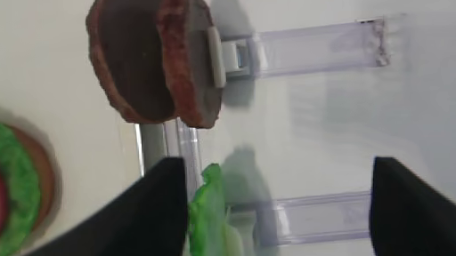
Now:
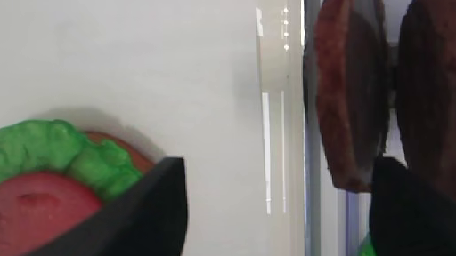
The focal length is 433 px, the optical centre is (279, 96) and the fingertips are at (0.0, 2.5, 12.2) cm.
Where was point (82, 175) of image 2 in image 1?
out of view
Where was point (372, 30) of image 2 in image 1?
[149, 14]
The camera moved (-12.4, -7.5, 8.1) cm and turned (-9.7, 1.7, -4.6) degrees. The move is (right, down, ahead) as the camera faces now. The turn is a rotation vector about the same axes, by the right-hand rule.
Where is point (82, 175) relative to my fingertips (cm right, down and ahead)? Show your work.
Same point in image 1: out of view, so can't triangulate
Depth by eye ≈ 23.2 cm
Right of the camera ≈ -10.4 cm
Down from the camera ≈ 4.2 cm
From the fingertips = (right, down, depth) - fingertips = (-10.4, 4.2, 23.2) - (0.0, 2.5, 12.2) = (-10.4, 1.7, 11.0) cm
Between the fingers? no
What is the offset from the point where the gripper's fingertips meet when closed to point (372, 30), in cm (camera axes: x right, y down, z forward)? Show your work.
Same point in image 1: (149, 14)
Lens distortion: small
With the camera's turn undone = (149, 14) rotated by (9.7, -1.7, 4.6) degrees = (138, -78)
Disparity in x = 138 - 372 = -234 px
Pixels from centre = 138 - 279 = -141 px
Depth = (focal length × move right - pixels from centre × move ahead) / disparity = (433 × (-12.4) - (-141) × 8.1) / (-234) = (-5369.2 - (-1142.1)) / (-234) = -4227.1 / (-234) = 18.1 cm
Right of the camera = (x - centre x) × depth / focal length = (372 - 279) × 18.1 / 433 = 3.9 cm
Down from the camera = (y - centre y) × depth / focal length = (30 - 96) × 18.1 / 433 = -2.8 cm
From the fingertips = (right, down, depth) - fingertips = (3.9, -2.8, 18.1) - (0.0, 2.5, 12.2) = (3.9, -5.3, 5.9) cm
Between the fingers? no
